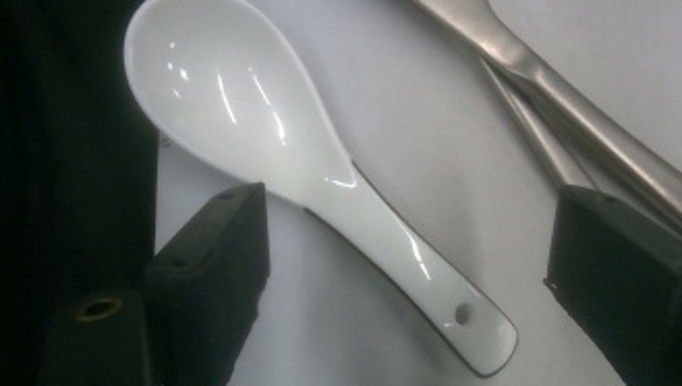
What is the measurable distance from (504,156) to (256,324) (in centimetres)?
8.9

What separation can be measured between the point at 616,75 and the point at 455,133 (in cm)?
6.1

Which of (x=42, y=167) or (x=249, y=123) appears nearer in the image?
(x=249, y=123)

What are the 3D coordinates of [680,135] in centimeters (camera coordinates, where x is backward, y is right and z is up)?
(-14.1, 11.2, 1.9)

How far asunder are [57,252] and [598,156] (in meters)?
0.199

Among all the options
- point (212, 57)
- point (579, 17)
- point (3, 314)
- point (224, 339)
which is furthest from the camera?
point (3, 314)

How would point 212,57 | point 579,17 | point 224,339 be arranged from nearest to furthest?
point 224,339 → point 212,57 → point 579,17

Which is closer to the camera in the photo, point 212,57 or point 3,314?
point 212,57

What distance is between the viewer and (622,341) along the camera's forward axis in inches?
2.94

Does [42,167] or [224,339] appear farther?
[42,167]

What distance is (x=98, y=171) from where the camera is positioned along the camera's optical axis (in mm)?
186

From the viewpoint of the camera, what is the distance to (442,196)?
13.4 centimetres

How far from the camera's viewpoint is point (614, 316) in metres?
0.076

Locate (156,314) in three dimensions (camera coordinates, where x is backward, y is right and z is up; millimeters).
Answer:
(-68, -27, -18)

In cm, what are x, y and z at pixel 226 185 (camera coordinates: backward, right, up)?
(-13.4, -3.3, 0.2)

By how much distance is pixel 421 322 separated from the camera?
0.127 m

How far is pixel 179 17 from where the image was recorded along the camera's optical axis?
11.9 cm

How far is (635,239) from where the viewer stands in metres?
0.072

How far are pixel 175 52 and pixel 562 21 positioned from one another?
0.409 feet

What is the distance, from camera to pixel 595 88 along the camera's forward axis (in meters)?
0.143

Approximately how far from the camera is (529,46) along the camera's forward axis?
14.6cm

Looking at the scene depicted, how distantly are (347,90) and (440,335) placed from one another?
0.077m

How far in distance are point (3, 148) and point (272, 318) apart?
134 millimetres
